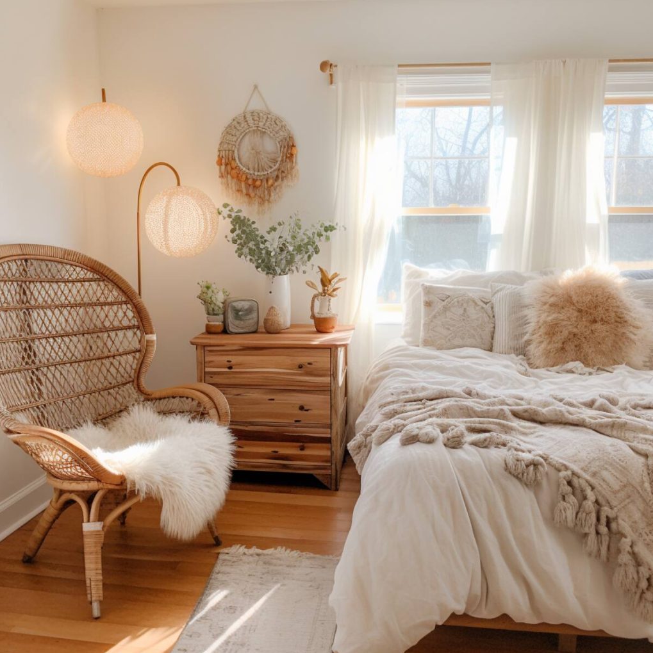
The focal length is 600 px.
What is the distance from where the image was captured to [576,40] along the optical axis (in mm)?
3116

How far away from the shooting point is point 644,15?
308cm

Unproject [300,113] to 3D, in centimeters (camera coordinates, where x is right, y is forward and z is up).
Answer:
(-14, 328, 117)

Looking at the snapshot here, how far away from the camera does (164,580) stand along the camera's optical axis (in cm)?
216

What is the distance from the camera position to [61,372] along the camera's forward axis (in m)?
2.54

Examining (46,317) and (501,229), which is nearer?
(46,317)

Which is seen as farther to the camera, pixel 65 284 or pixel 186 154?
pixel 186 154

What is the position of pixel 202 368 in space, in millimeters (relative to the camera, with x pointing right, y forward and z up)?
(-616, 2971, -209)

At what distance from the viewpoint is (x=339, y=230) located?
127 inches

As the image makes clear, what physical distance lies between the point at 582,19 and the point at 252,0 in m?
1.72

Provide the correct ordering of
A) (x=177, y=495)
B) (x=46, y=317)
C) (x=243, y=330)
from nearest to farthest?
(x=177, y=495)
(x=46, y=317)
(x=243, y=330)

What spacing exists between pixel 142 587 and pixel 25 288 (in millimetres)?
1261

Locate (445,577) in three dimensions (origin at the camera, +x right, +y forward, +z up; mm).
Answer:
(297, 1493, -625)

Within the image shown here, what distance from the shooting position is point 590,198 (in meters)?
3.11

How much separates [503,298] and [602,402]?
1013 mm

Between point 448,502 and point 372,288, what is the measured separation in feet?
5.90

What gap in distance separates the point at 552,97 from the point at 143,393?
2496 mm

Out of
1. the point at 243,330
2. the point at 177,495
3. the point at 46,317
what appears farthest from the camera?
the point at 243,330

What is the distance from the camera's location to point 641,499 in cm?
158

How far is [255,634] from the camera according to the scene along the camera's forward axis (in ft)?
6.07

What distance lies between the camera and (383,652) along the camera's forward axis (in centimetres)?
149

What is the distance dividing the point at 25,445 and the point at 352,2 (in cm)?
267

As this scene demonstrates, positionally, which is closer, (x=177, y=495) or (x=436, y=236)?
(x=177, y=495)
